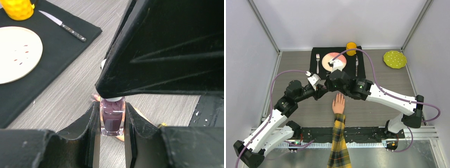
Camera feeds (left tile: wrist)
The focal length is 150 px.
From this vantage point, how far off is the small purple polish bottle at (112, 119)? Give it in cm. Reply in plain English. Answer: It's roughly 11.5 cm from the lens.
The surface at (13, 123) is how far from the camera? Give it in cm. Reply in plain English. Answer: The surface at (13, 123) sits about 36.2 cm away.
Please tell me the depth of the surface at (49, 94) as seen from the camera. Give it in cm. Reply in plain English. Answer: 40.3 cm.
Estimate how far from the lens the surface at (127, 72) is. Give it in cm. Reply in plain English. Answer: Estimated at 8.2 cm.
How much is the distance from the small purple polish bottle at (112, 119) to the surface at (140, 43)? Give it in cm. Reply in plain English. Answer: Roughly 6.6 cm in a straight line.
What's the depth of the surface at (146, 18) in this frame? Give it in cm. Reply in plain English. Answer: Its depth is about 6.1 cm.
